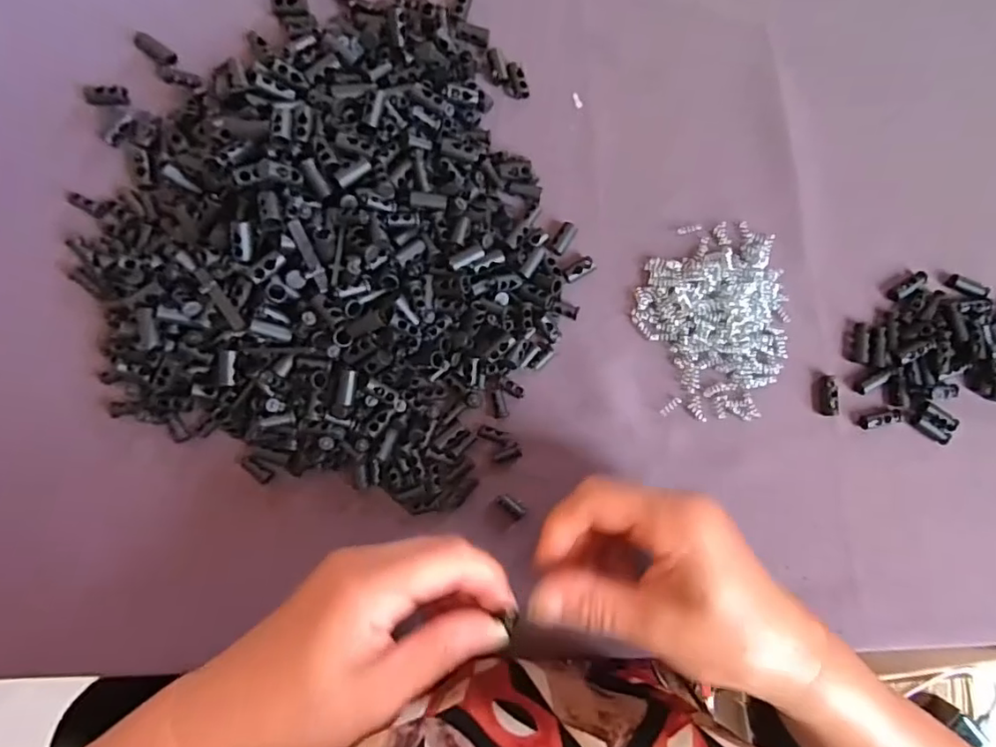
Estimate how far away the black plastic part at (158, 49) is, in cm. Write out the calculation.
Edge pixels: (133, 35), (176, 64)
Physical size: about 2.7 cm
Apparent size = sqrt((176 - 133)^2 + (64 - 35)^2) = 52 px
Focal length: about 580 px
Depth = focal length * physical size / apparent size = 580 * 2.7 / 52 = 30.1 cm
